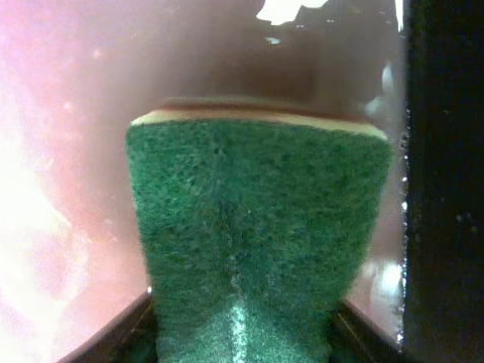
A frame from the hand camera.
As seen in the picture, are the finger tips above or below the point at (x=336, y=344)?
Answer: above
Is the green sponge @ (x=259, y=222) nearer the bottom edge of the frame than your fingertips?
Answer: no
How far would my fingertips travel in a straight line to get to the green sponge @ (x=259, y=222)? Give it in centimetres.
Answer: 3.5
